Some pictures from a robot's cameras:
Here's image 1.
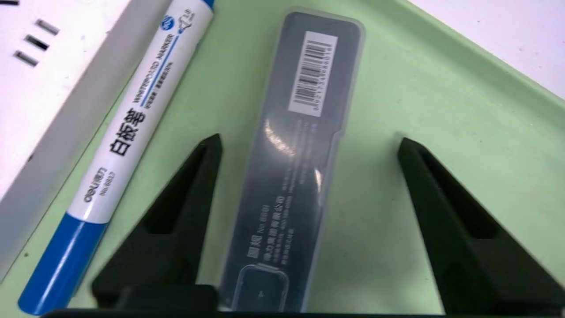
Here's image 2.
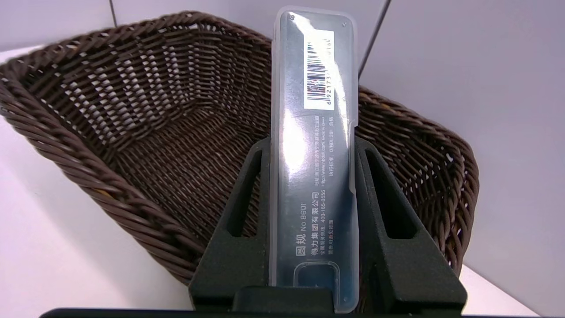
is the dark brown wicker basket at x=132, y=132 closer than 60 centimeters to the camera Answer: Yes.
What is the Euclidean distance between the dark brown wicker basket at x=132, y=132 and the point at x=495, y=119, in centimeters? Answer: 32.3 centimeters.
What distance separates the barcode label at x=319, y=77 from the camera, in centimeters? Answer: 12.4 centimeters.
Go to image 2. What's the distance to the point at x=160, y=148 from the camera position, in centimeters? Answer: 29.7 centimeters.
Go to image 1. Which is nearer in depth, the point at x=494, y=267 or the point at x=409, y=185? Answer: The point at x=494, y=267.
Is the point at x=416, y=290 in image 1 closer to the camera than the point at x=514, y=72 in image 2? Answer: Yes.
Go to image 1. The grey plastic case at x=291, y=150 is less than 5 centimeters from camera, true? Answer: No.
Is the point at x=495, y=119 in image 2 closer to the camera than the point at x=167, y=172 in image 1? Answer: No.
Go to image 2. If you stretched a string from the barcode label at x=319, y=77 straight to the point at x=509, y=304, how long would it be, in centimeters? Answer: 27.0 centimeters.
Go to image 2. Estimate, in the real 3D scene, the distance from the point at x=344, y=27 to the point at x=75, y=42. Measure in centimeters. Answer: 23.2 centimeters.
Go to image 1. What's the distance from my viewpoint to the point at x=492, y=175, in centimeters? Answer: 12.6 centimeters.
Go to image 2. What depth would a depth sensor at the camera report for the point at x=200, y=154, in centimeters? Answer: 30.3 centimeters.
